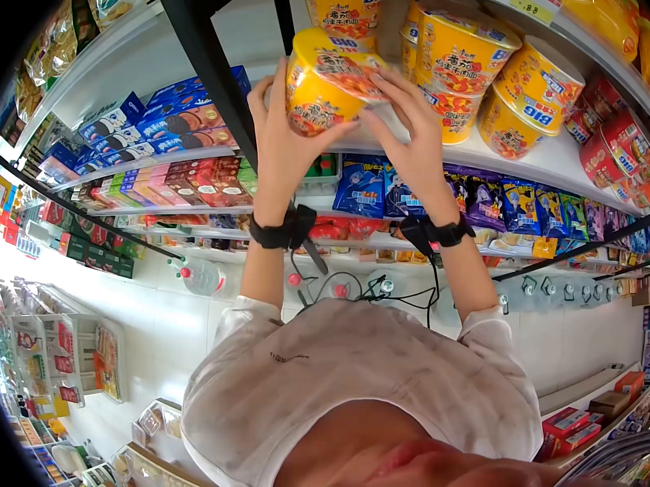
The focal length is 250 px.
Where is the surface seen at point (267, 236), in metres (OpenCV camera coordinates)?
(-0.078, -0.010, 0.334)

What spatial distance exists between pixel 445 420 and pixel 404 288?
3.840 ft

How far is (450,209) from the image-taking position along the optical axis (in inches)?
11.72

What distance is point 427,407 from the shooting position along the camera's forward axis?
0.615 feet

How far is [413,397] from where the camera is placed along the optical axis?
0.20 m

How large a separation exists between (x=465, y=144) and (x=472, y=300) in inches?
10.68

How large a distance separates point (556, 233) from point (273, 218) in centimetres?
79.8

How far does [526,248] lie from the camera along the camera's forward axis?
819 millimetres

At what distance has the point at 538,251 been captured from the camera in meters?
0.81

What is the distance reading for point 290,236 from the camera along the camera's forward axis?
0.35 m

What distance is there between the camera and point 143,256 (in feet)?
6.16

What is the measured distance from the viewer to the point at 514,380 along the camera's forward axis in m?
0.19

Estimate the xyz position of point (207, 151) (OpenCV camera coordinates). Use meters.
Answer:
(-0.227, -0.174, 0.415)

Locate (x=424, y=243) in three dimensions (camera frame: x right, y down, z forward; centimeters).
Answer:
(15.2, 0.0, 36.3)

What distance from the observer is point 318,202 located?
0.68 m

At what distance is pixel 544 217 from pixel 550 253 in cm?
47.7

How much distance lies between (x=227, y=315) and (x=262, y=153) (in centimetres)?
27.5
